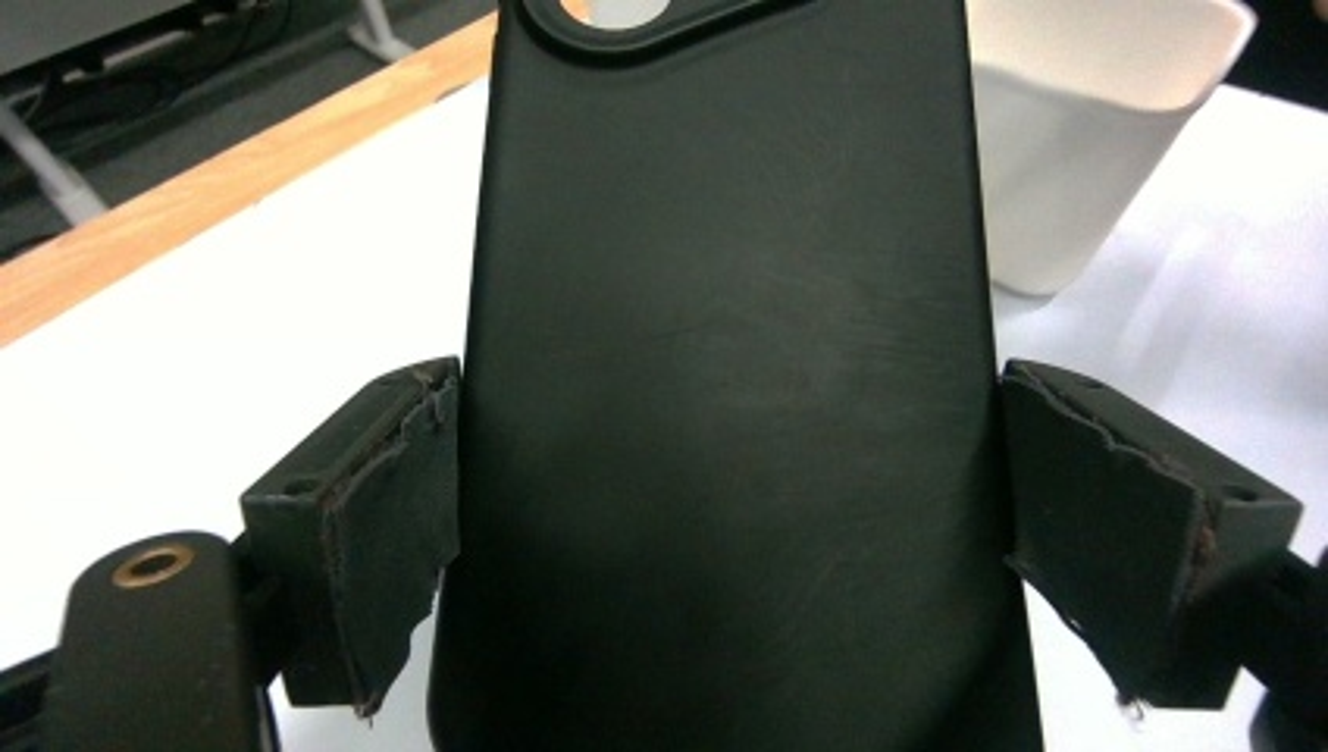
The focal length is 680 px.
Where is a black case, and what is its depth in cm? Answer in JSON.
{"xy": [731, 587], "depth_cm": 9.0}
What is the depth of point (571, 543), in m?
0.093
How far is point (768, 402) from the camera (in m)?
0.095
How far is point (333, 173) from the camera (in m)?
0.371
